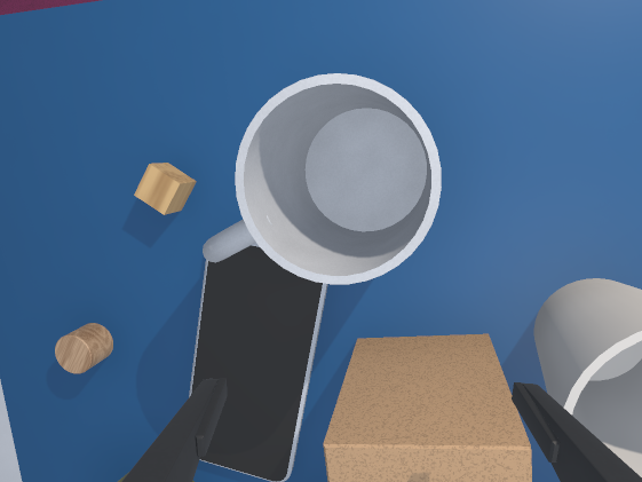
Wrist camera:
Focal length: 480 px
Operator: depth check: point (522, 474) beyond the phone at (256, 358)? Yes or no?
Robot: no
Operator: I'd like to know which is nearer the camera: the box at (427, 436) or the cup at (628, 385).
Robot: the box
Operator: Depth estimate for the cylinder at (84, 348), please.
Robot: approx. 27.3 cm
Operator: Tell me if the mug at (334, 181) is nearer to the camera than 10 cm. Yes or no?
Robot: no
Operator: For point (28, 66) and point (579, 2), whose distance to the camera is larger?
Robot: point (28, 66)
